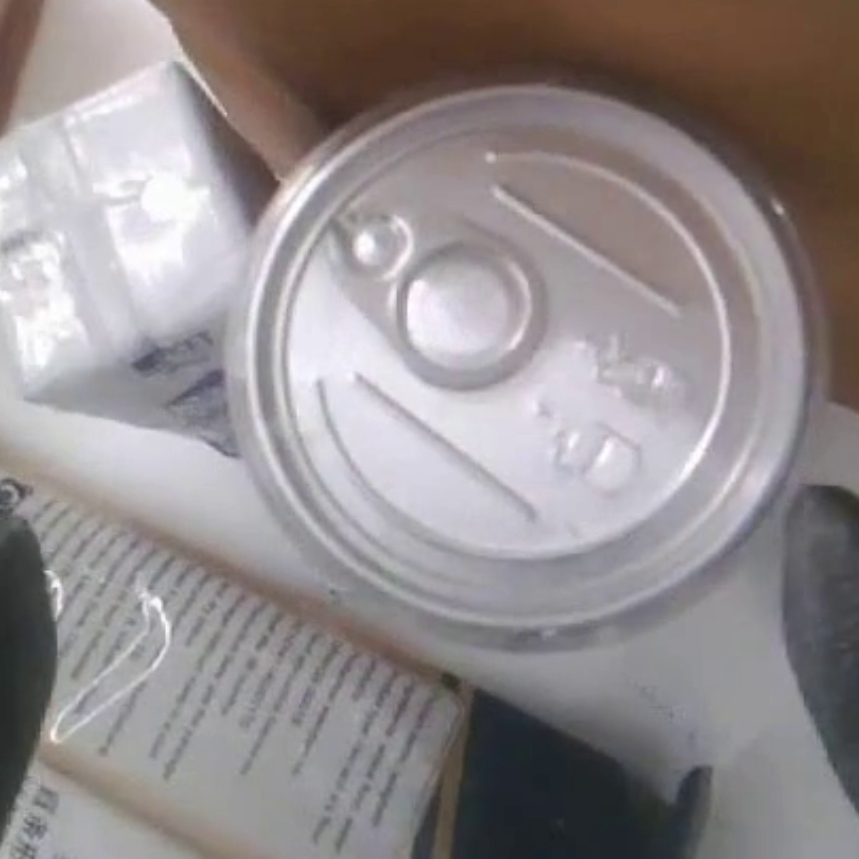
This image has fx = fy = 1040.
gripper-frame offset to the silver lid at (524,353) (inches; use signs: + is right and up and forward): +0.6, +0.9, +0.7
